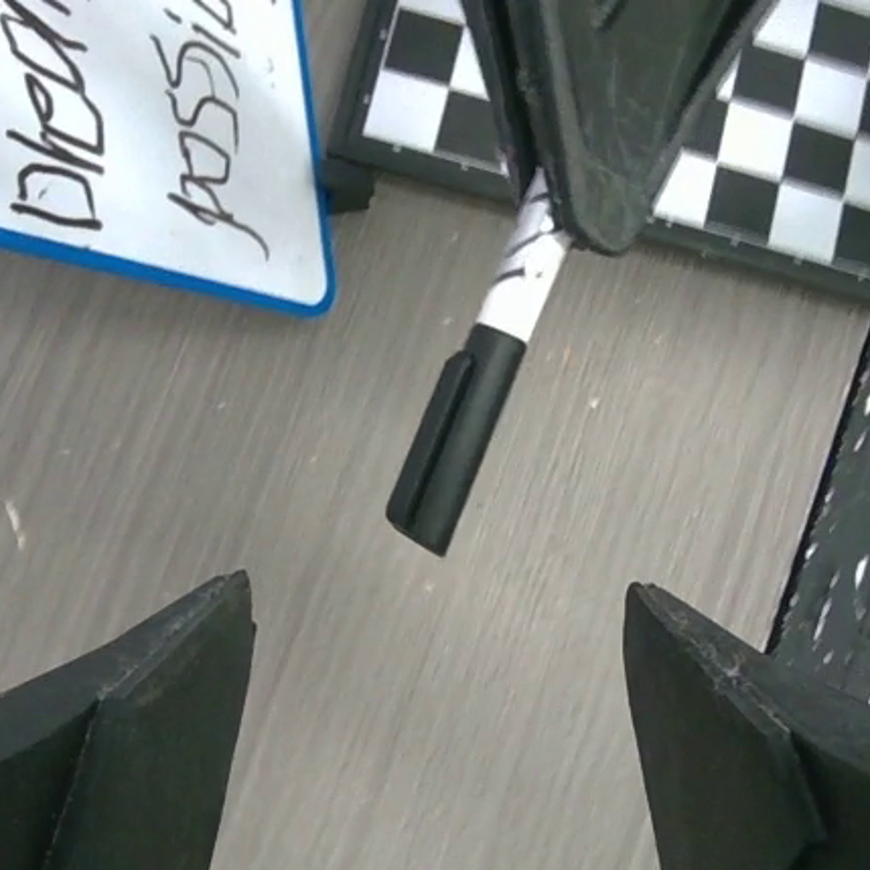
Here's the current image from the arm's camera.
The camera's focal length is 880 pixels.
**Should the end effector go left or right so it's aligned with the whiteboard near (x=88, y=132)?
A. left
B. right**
A

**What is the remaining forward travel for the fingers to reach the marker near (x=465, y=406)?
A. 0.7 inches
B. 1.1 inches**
B

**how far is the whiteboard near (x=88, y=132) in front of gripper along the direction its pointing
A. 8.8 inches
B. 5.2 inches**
A

